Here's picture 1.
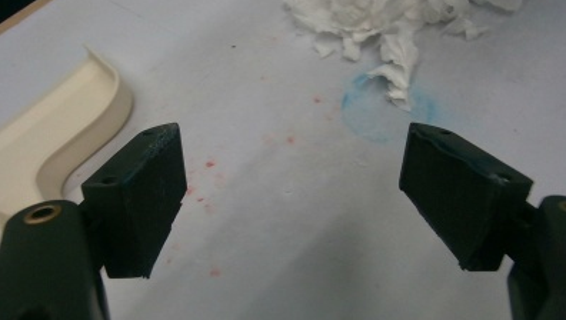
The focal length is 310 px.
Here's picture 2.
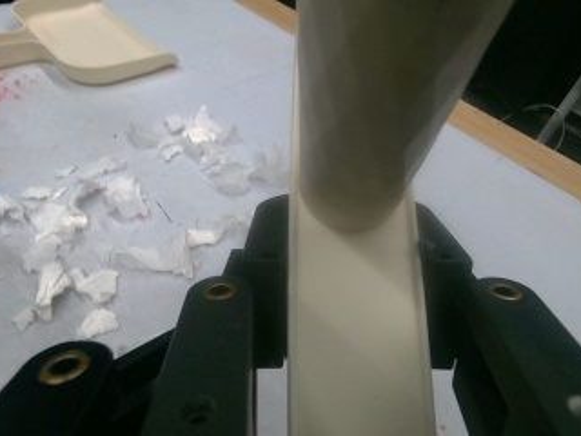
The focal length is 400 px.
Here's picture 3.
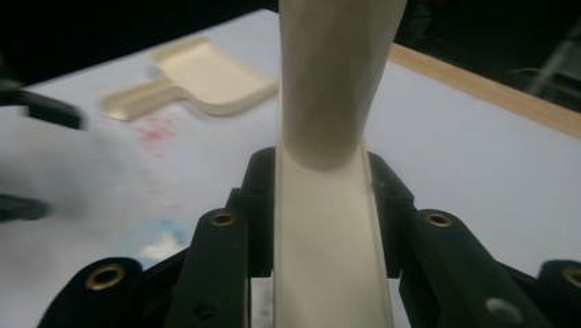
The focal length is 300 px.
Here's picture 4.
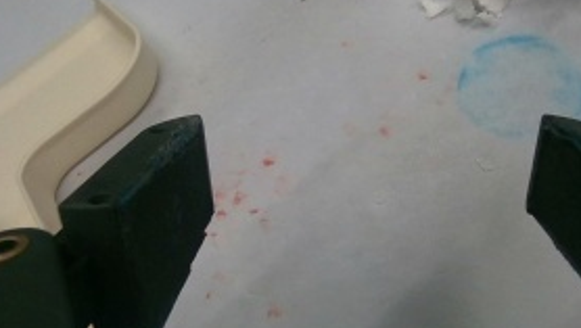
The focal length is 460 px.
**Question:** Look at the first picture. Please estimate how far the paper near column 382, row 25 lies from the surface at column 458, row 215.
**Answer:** The distance from the paper near column 382, row 25 to the surface at column 458, row 215 is 5.9 inches.

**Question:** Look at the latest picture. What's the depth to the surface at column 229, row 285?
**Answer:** The surface at column 229, row 285 lies at roughly 6.0 inches from the camera.

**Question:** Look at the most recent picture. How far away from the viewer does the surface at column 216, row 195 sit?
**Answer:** Judging by eye, the surface at column 216, row 195 is 6.9 inches from the camera.

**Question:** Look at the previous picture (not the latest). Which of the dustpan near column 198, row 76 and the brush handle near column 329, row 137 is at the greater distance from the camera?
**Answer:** Of the dustpan near column 198, row 76 and the brush handle near column 329, row 137, the one farther from the camera is the dustpan.

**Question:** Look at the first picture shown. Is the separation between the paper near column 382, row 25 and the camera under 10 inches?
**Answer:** Yes.

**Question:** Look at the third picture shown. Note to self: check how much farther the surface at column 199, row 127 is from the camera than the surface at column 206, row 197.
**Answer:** Relative to the surface at column 206, row 197, the surface at column 199, row 127 is further back by 2.5 inches.

